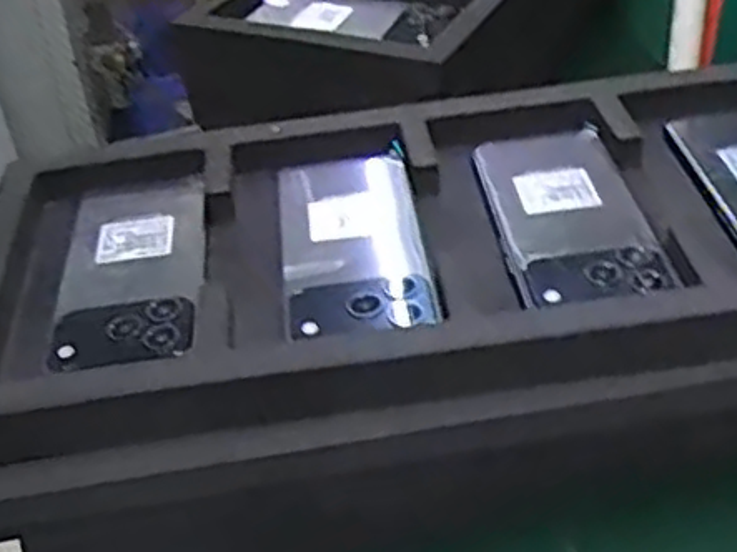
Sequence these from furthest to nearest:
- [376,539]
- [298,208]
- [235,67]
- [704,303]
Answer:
[235,67] > [298,208] > [376,539] > [704,303]

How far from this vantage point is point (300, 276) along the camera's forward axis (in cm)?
50.9

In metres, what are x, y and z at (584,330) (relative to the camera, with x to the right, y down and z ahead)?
(0.095, 0.024, 0.434)

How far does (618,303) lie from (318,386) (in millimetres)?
139

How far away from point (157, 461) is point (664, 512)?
0.239 m

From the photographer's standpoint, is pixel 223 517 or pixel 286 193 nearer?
pixel 223 517

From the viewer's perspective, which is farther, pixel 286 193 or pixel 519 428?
pixel 286 193

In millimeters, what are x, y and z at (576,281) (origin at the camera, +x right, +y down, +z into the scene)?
(100, 3, 476)

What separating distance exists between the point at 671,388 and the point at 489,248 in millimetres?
122

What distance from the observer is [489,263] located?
1.645 feet

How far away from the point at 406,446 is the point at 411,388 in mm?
26

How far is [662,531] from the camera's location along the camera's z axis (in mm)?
470

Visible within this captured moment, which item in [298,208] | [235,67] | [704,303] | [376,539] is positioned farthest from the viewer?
[235,67]

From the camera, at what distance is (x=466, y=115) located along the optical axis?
2.043ft

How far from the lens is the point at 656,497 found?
1.524ft

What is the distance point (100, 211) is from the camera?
1.897 ft

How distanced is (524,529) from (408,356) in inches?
4.53

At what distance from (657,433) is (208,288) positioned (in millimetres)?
225

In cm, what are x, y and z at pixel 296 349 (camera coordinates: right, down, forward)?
(-3.2, 3.3, 44.2)

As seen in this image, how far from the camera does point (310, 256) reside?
20.72 inches

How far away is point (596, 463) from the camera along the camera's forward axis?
18.04 inches

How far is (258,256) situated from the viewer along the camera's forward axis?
55.1cm

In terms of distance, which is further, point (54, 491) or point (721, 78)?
point (721, 78)
